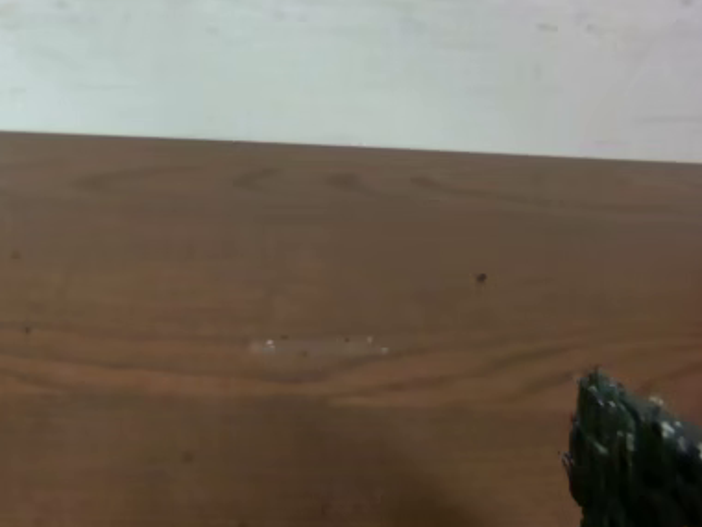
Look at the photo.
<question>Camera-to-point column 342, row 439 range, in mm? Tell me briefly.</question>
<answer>Looks like 306 mm.</answer>
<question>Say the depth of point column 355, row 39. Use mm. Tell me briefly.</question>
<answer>I'd say 549 mm.</answer>
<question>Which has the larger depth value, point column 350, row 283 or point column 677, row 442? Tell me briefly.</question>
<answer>It would be point column 350, row 283.</answer>
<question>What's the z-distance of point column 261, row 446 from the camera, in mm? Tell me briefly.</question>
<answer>Roughly 294 mm from the viewpoint.</answer>
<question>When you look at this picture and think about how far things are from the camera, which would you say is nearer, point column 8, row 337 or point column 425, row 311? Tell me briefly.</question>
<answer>Point column 8, row 337 is nearer the lens.</answer>
